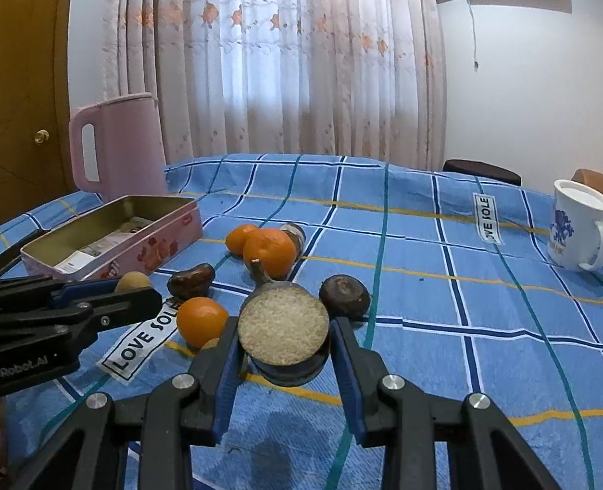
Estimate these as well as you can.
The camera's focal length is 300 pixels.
### Point (241, 201) nearer to the lens than point (195, 103)?
A) Yes B) No
A

### Which has the lower depth value, point (357, 368) or point (221, 122)?
A) point (357, 368) B) point (221, 122)
A

### If I drew a straight line from point (241, 201) to point (381, 158), how long would it be?
A) 352.9 cm B) 163.2 cm
B

### Quick sanity check: point (245, 220) more than 80 cm out from the camera?
A) No B) Yes
A

### What's the depth of point (500, 90) in this frame?
A) 175.0 cm B) 107.5 cm
A

### So how far away from us is point (381, 158) in this picture?
A) 383.5 cm B) 1593.0 cm C) 188.1 cm D) 781.6 cm
C

